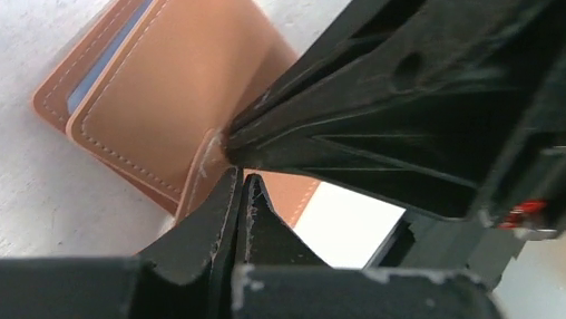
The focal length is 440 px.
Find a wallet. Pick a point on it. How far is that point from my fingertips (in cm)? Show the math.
Where the fingertips would meet: at (243, 182), depth ~ 14.9 cm
Wallet: at (175, 57), depth ~ 13.6 cm
Ahead = object depth - fingertip depth = 13.6 - 14.9 = -1.3 cm
Right of the fingertips ~ -2.1 cm
Down from the fingertips ~ -4.0 cm
Straight-line distance = sqrt(ahead**2 + right**2 + down**2) = sqrt((-1.3)**2 + (-2.1)**2 + (-4.0)**2) = 4.7 cm
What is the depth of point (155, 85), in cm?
13.4
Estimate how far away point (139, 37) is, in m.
0.131
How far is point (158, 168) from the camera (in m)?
0.140
